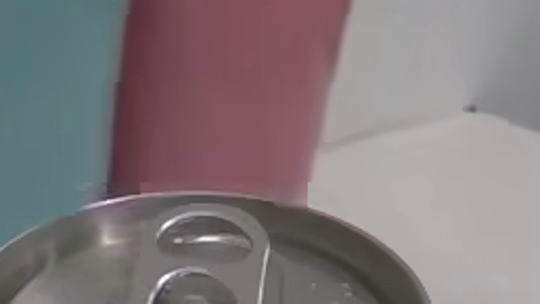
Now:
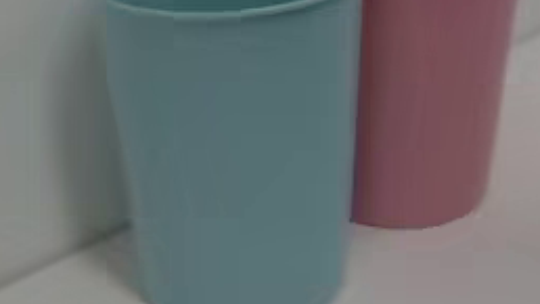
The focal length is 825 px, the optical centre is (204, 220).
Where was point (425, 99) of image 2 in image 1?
[211, 166]
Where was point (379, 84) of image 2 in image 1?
[152, 138]
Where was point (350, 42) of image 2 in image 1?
[100, 46]
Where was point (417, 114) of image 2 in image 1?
[198, 184]
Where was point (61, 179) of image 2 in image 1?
out of view
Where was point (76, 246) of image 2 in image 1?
out of view
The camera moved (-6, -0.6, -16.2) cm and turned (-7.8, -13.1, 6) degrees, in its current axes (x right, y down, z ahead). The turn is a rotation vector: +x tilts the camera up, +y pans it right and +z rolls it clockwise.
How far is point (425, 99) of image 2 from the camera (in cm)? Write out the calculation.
In image 1: (211, 166)
Lens distortion: small
With the camera's turn undone = (211, 166) rotated by (7.8, 13.1, -6) degrees = (393, 37)
Parallax in y = 37 - 99 = -62 px
Pixels from centre = 37 - 220 = -183 px
Depth = (focal length * move down - pixels from centre * move ahead) / parallax = (825 * (-0.6) - (-183) * (-16.2)) / (-62) = (-495 - 2964.6) / (-62) = -3459.6 / (-62) = 55.8 cm
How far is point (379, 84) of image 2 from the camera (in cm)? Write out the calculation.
In image 1: (152, 138)
Lens distortion: small
With the camera's turn undone = (152, 138) rotated by (7.8, 13.1, -6) degrees = (328, 17)
Parallax in y = 17 - 84 = -67 px
Pixels from centre = 17 - 220 = -203 px
Depth = (focal length * move down - pixels from centre * move ahead) / parallax = (825 * (-0.6) - (-203) * (-16.2)) / (-67) = (-495 - 3288.6) / (-67) = -3783.6 / (-67) = 56.5 cm
